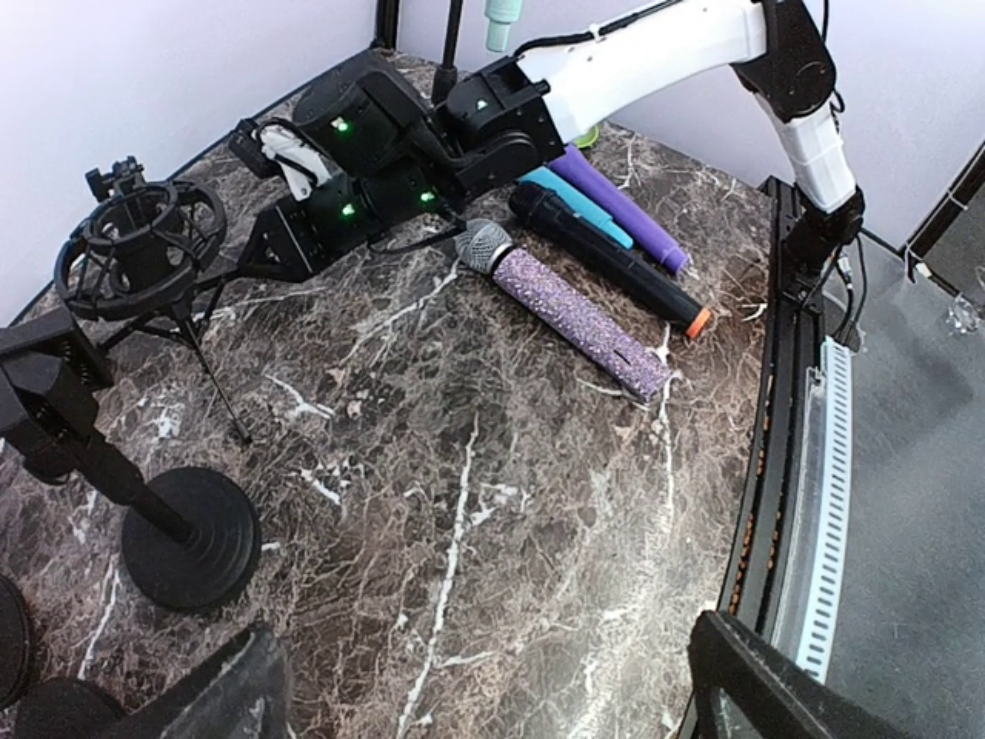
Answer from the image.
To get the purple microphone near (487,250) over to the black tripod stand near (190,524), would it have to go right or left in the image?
left
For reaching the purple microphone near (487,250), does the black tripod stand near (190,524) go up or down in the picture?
up
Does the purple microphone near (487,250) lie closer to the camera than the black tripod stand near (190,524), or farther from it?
farther
